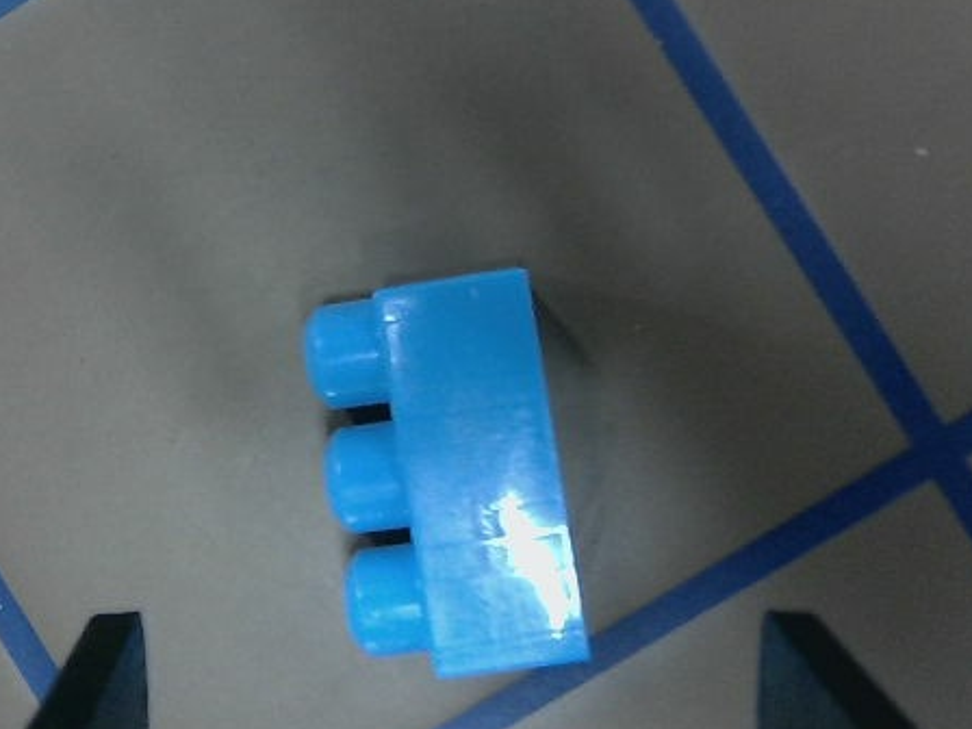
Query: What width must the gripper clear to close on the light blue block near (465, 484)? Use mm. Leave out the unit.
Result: 57
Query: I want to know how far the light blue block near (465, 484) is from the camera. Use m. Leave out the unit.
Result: 0.229
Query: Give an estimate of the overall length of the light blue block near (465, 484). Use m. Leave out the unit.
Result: 0.089
